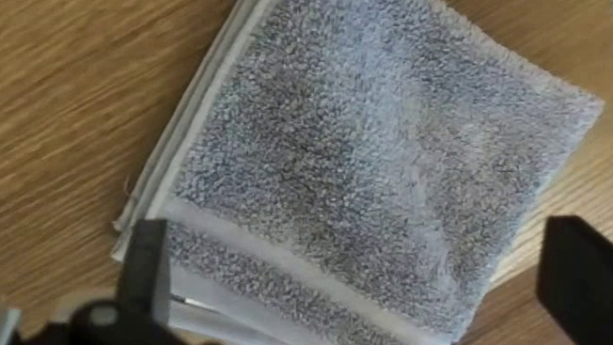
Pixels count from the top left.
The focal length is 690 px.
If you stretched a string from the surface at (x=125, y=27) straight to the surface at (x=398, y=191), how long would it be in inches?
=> 5.6
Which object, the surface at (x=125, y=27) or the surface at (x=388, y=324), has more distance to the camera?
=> surface at (x=388, y=324)
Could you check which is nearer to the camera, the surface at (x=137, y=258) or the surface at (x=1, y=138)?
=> surface at (x=137, y=258)
